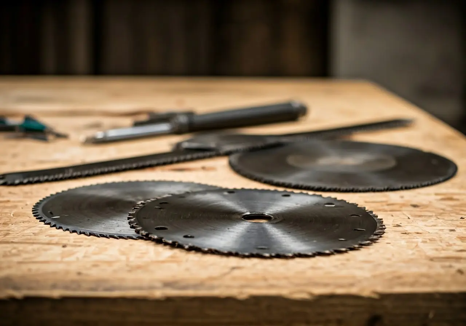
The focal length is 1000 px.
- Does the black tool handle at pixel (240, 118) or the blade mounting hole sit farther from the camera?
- the black tool handle
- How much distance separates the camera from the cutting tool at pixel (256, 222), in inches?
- 27.3 in
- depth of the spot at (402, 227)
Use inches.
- 28.3 in
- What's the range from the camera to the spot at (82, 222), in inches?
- 28.1 in
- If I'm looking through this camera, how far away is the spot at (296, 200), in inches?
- 29.4 in
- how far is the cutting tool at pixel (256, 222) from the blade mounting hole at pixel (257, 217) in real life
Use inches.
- 1.0 in
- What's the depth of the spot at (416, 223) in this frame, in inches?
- 28.8 in
